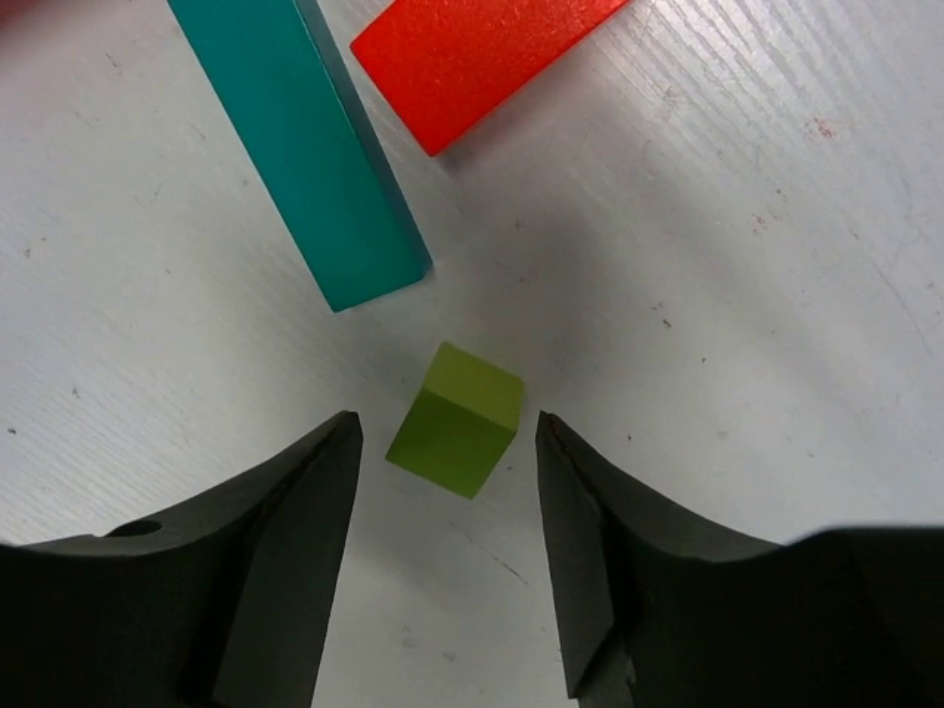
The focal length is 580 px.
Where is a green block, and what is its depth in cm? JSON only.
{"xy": [460, 427], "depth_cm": 13.7}
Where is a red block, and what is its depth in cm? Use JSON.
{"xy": [444, 59], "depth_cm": 10.3}
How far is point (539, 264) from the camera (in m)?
0.143
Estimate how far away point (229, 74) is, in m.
0.121
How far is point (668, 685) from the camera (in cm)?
6.4
